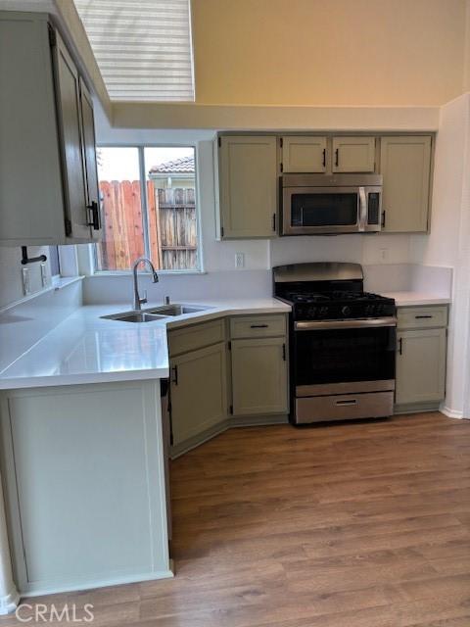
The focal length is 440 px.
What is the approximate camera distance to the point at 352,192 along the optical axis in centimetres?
331

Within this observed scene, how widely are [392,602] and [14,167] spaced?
6.93ft

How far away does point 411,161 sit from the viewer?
134 inches

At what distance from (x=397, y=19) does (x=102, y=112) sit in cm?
253

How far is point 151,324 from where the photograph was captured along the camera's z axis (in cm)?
254

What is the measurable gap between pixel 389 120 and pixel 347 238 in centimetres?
95

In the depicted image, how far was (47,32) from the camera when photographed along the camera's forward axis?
1490 millimetres

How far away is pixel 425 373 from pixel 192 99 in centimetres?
279

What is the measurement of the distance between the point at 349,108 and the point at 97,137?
74.2 inches

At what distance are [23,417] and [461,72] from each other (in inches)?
162

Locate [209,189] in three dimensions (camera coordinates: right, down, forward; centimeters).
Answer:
(-21, -100, 352)

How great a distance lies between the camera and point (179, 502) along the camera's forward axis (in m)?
2.32

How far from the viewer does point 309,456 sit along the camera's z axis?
2.80 metres

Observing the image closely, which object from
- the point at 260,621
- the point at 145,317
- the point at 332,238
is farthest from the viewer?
the point at 332,238

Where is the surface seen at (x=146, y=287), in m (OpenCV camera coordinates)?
(-0.71, -0.21, 3.50)

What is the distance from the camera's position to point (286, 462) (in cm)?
271

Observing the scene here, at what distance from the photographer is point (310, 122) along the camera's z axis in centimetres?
320

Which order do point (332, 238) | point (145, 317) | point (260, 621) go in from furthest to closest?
1. point (332, 238)
2. point (145, 317)
3. point (260, 621)

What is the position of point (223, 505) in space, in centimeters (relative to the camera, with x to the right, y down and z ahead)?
(-6, 100, 229)

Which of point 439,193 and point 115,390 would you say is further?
point 439,193

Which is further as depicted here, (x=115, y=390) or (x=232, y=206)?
(x=232, y=206)

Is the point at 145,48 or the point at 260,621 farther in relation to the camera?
the point at 145,48

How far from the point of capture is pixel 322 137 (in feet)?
10.7
